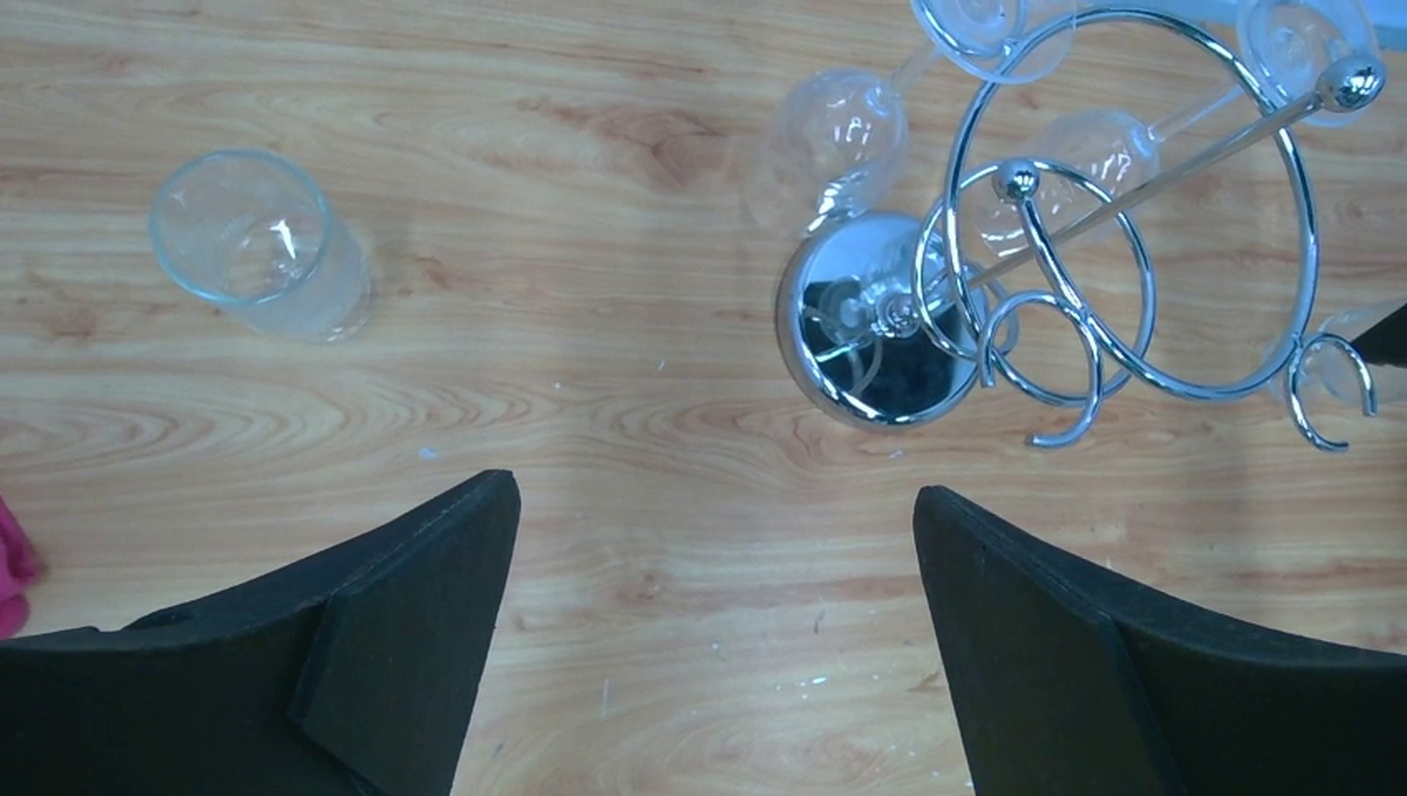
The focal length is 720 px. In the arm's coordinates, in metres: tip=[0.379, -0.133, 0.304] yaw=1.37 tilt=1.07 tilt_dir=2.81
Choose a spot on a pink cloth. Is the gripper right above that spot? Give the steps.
Pink cloth: pixel (17, 554)
Where the gripper would land: (607, 518)
Gap right in the picture ≈ -0.291 m
Gap up in the picture ≈ -0.025 m
Picture right, in the arm's axes = (cos(yaw), sin(yaw)) = (cos(1.37), sin(1.37)) = (0.199, 0.980)
Picture up, in the arm's axes = (-sin(yaw), cos(yaw)) = (-0.980, 0.199)
Move = gap right × picture right + gap up × picture up = -0.291 × (0.199, 0.980) + (-0.025) × (-0.980, 0.199) = (-0.033, -0.290) m
Target = tip + move = (0.379, -0.133) + (-0.033, -0.290) = (0.346, -0.423) m
Distance to move = √((-0.033)² + (-0.290)²) = 0.292 m
Lined up (within 0.02 m)? 0.292 ≥ 0.02, so no
